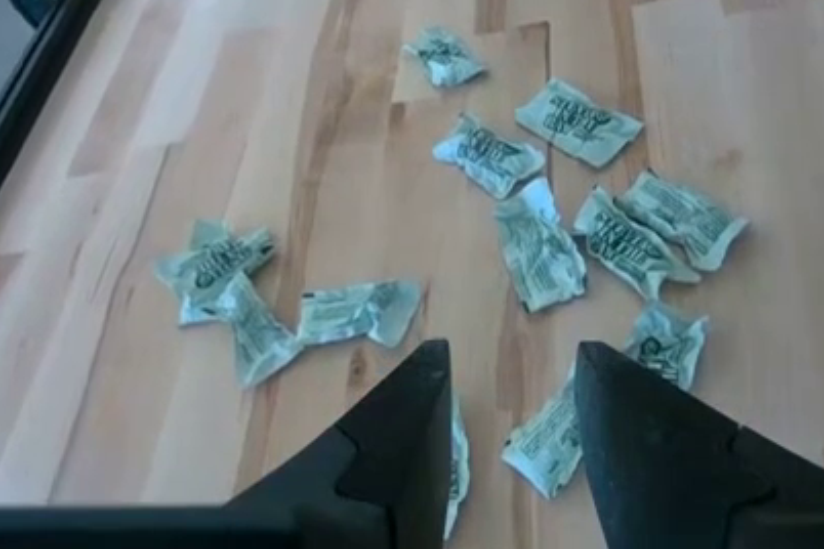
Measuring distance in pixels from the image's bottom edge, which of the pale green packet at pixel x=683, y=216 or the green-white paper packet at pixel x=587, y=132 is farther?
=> The green-white paper packet
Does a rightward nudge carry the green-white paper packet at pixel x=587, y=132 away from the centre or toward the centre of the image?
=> Away from the centre
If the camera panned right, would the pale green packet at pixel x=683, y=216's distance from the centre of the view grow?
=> No
